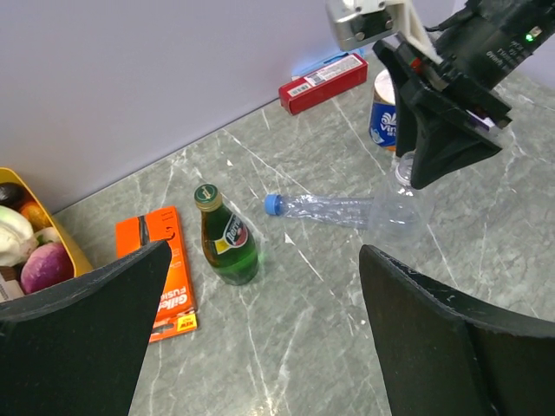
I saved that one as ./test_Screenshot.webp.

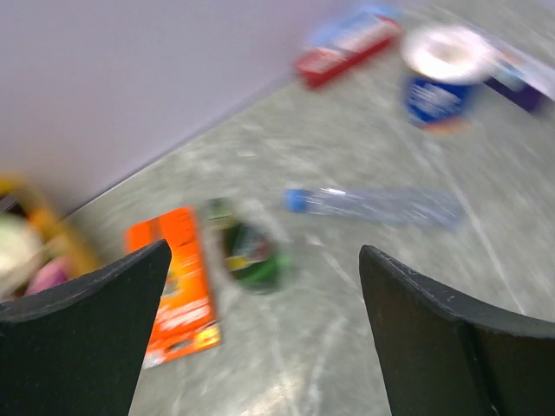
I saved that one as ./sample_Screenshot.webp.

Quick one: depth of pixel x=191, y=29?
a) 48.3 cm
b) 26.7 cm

a) 48.3 cm

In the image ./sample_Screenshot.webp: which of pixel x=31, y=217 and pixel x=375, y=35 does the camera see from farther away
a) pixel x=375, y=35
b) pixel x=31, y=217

a) pixel x=375, y=35

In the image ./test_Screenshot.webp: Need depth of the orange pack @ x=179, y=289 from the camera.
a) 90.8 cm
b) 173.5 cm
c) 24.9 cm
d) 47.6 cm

d) 47.6 cm

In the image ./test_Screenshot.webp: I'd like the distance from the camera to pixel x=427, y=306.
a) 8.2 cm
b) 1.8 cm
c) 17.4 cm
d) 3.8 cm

a) 8.2 cm

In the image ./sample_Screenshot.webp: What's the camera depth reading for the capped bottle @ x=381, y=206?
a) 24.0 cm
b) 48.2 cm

b) 48.2 cm

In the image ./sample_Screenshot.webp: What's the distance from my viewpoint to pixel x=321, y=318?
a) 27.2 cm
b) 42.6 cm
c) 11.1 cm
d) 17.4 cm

b) 42.6 cm

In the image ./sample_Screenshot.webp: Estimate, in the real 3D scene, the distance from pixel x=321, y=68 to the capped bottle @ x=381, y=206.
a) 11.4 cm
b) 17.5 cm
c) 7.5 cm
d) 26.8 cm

d) 26.8 cm

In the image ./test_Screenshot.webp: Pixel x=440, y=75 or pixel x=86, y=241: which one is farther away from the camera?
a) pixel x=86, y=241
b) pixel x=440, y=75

a) pixel x=86, y=241

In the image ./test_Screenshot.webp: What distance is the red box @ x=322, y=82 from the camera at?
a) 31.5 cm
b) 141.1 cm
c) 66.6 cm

c) 66.6 cm

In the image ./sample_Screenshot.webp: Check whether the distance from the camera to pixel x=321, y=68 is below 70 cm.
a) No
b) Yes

b) Yes

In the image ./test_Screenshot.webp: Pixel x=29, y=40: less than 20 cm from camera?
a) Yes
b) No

b) No

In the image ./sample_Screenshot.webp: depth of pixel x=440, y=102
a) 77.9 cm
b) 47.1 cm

b) 47.1 cm

